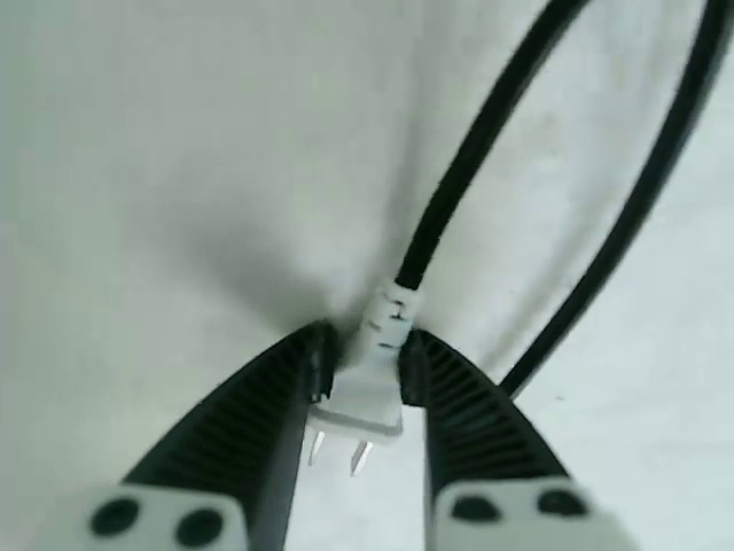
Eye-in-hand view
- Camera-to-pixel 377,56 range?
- The camera is 0.102 meters from pixel 377,56.
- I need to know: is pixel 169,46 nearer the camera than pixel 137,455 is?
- yes
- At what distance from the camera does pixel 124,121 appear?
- 0.109 meters, roughly.
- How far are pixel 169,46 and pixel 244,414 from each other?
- 0.073 meters
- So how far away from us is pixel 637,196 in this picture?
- Maybe 0.115 meters.
